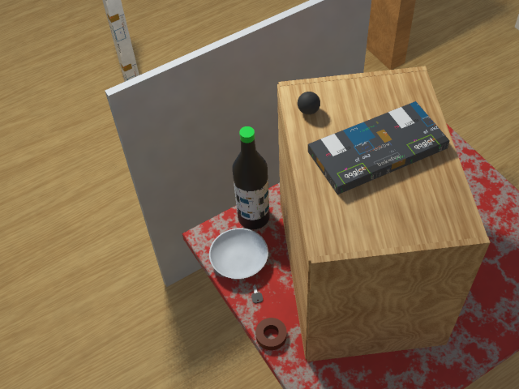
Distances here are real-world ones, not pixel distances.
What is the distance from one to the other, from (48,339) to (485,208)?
55.32 inches

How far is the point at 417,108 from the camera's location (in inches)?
49.76

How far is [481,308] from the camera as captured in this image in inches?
58.30

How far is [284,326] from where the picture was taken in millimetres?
1453

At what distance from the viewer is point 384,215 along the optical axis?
115.5cm

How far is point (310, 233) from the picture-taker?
3.740 feet

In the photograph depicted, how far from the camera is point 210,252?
5.089 ft

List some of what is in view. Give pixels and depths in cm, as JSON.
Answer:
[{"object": "ball", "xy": [308, 103], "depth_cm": 126.3}, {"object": "bowl", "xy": [238, 253], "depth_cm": 158.1}]

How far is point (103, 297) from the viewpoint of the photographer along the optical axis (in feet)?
7.530

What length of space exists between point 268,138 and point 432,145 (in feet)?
2.876

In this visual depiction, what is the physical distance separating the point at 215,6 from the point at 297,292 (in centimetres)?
203.3

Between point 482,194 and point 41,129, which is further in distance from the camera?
point 41,129

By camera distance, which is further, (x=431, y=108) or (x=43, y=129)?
(x=43, y=129)

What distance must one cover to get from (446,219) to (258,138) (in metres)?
0.939

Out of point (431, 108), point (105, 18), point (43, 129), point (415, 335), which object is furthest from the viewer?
point (105, 18)

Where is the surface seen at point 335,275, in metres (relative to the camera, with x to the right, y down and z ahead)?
(0.125, 0.133, 1.146)

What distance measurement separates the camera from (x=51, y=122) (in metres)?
2.770

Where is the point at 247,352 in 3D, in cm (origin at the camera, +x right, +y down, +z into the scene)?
(-3.7, 49.1, 216.2)
